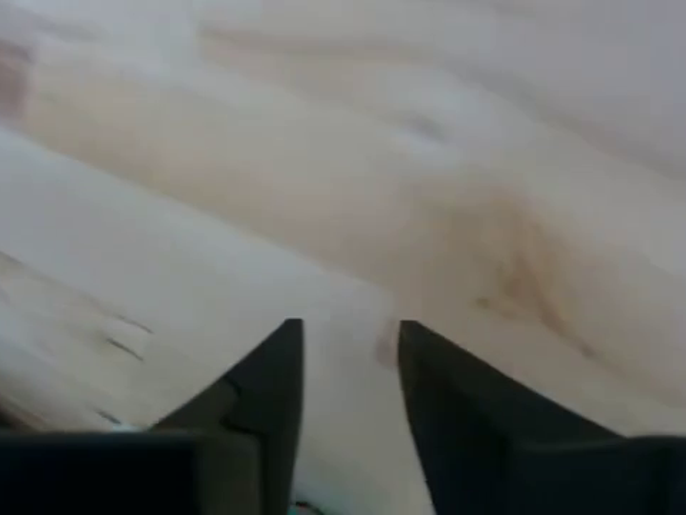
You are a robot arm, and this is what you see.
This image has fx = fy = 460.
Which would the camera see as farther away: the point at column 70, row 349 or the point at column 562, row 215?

The point at column 70, row 349.

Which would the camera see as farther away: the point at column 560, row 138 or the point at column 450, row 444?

The point at column 560, row 138.

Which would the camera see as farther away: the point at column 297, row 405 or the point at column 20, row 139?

The point at column 20, row 139.

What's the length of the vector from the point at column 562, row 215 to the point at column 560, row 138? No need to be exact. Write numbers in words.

Nineteen millimetres.

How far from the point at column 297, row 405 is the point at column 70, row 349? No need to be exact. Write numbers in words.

One hundred fifteen millimetres.

